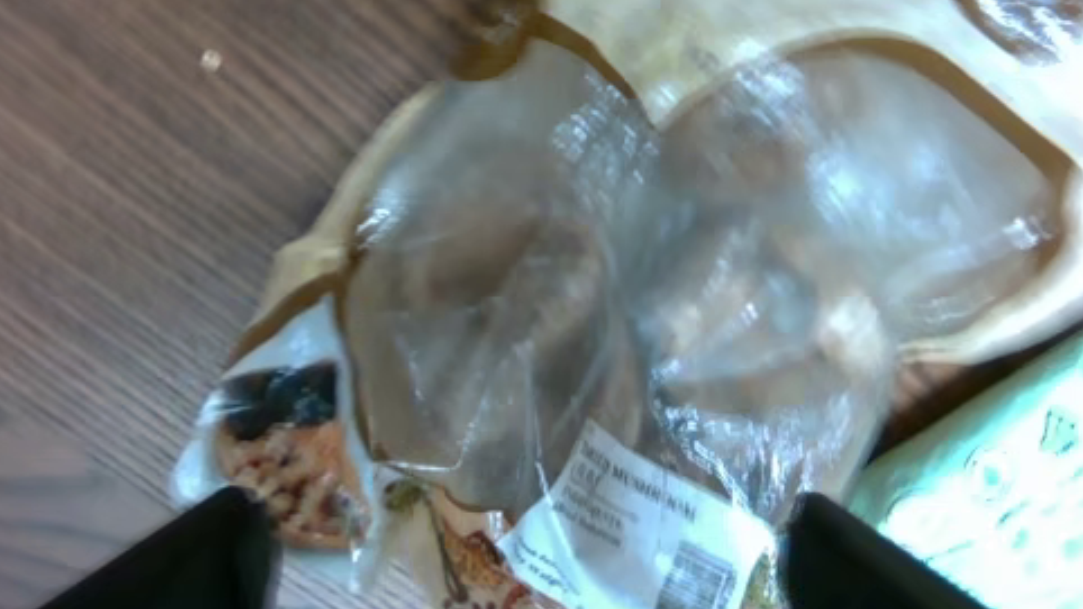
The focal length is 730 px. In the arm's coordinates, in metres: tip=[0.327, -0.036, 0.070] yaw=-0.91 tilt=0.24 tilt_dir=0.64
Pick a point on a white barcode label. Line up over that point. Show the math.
White barcode label: at (663, 542)
Where the gripper would land: (511, 475)
Offset right in the picture ~ 0.023 m
Offset up in the picture ~ -0.011 m
Picture right, in the arm's axes = (cos(yaw), sin(yaw)) = (cos(-0.91), sin(-0.91)) = (0.614, -0.790)
Picture up, in the arm's axes = (-sin(yaw), cos(yaw)) = (0.790, 0.614)
Move = offset right * picture right + offset up * picture up = 0.023 * (0.614, -0.790) + (-0.011) * (0.790, 0.614) = (0.005, -0.025) m
Target = tip + move = (0.327, -0.036) + (0.005, -0.025) = (0.332, -0.061) m
Distance to move = sqrt(0.005**2 + (-0.025)**2) = 0.025 m
Already lined up (within 0.02 m)? 0.025 >= 0.02, so no
